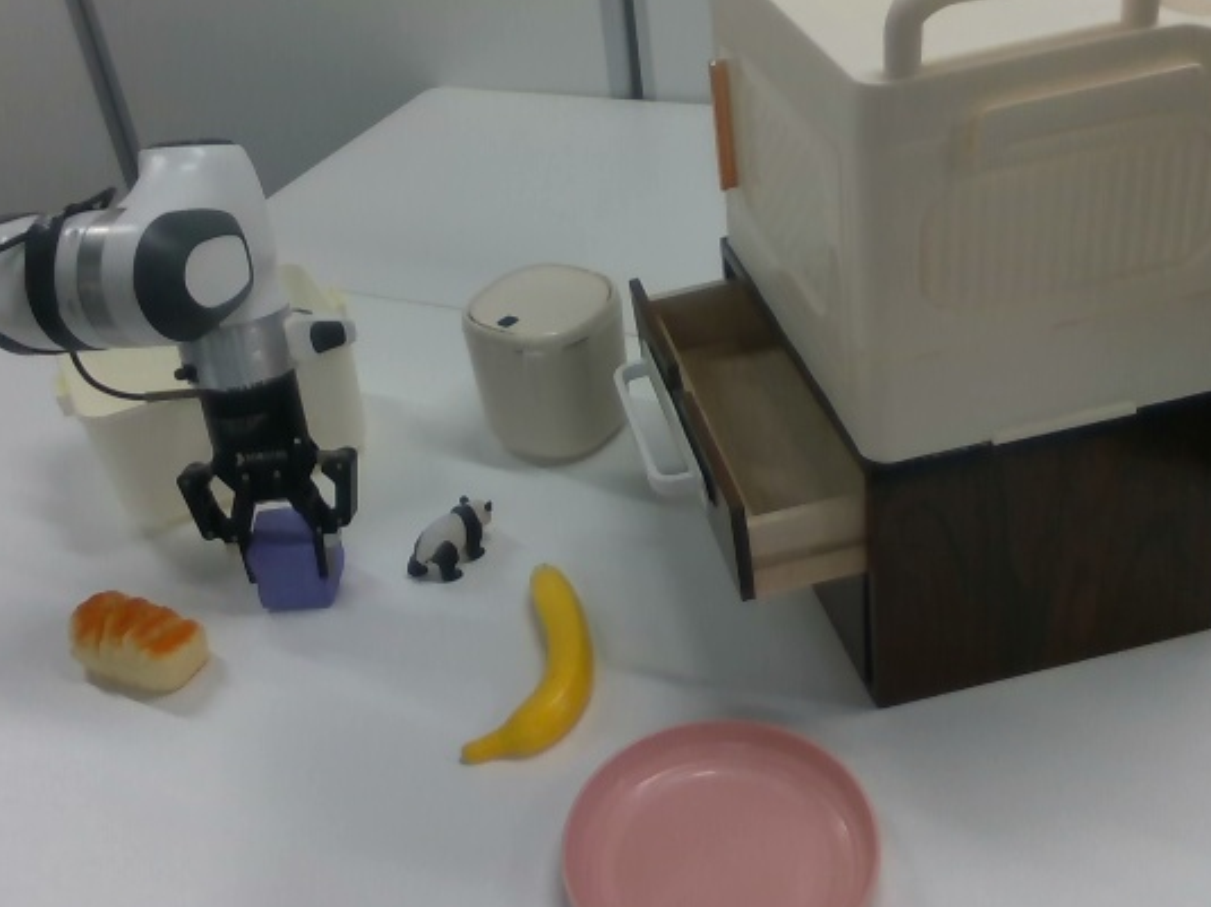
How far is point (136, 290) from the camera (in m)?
0.90
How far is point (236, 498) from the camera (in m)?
1.08
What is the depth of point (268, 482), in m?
1.08
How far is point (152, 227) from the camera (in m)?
0.91
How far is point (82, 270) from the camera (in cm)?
90.7
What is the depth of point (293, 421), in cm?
105.7
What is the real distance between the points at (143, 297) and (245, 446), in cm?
17.7
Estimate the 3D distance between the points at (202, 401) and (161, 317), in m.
0.14
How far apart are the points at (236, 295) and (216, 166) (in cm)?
9.4
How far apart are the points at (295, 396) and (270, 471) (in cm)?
6.2
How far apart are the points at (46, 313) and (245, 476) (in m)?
0.21
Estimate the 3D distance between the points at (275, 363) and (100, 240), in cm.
16.8
